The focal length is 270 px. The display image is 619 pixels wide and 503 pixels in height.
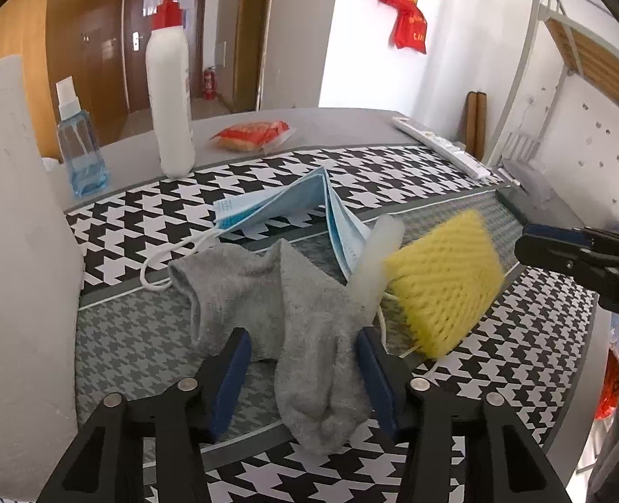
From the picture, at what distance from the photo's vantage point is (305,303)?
121 mm

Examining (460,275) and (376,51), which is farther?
(376,51)

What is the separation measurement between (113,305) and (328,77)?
1.337 m

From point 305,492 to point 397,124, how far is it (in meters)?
0.489

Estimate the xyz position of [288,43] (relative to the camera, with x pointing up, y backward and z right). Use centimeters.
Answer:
(125.0, -123.1, -11.6)

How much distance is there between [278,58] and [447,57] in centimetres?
112.8

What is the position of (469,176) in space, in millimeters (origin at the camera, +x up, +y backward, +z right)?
(113, -329, 235)

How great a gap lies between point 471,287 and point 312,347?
0.363 ft

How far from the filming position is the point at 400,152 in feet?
1.103

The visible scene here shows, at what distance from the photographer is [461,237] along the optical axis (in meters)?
0.157

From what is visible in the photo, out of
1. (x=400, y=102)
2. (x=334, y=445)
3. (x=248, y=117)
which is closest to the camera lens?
(x=334, y=445)

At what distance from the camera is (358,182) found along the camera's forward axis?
0.836 feet

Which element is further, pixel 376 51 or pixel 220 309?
pixel 376 51

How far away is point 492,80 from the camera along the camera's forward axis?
152.3 centimetres

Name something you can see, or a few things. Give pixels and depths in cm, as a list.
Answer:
- folded pale blue face mask (292, 205): 19.0 cm
- soft grey knitted sock (300, 322): 11.6 cm
- white pump bottle (169, 93): 17.0 cm

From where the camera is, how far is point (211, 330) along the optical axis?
0.392 feet

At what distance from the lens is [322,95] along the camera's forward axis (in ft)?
3.822

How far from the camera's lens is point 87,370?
0.099m
